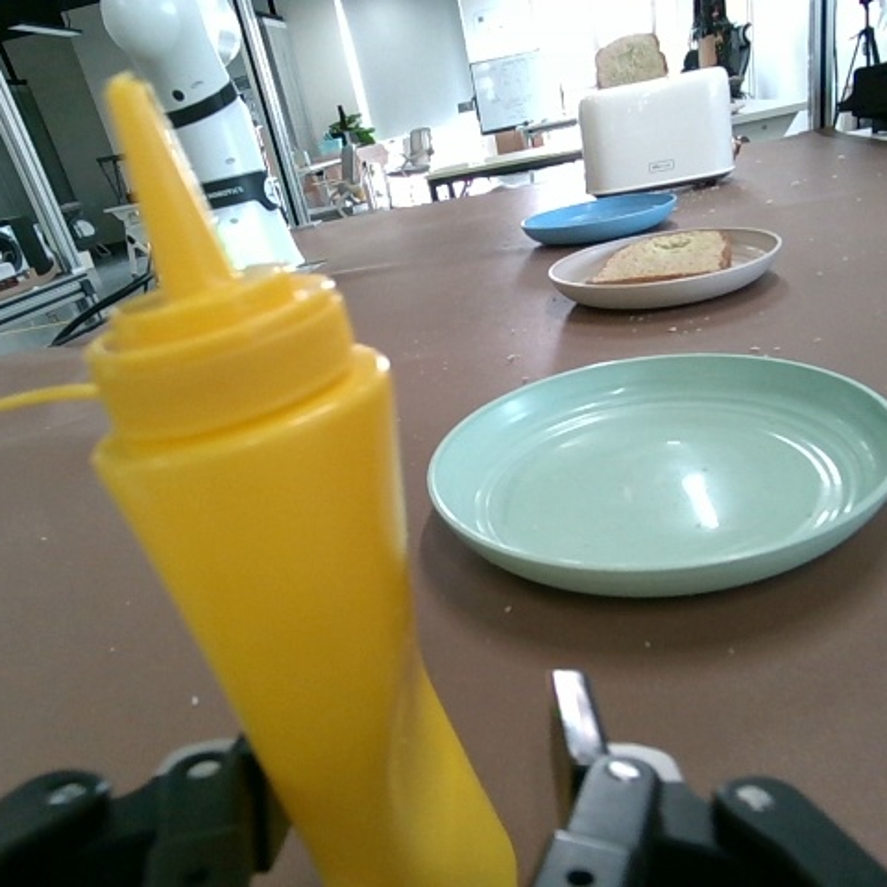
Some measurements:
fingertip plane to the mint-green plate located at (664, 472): 16.8 centimetres
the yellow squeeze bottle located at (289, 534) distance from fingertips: 10.2 centimetres
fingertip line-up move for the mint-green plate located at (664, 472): right 9.4 centimetres and up 2.9 centimetres
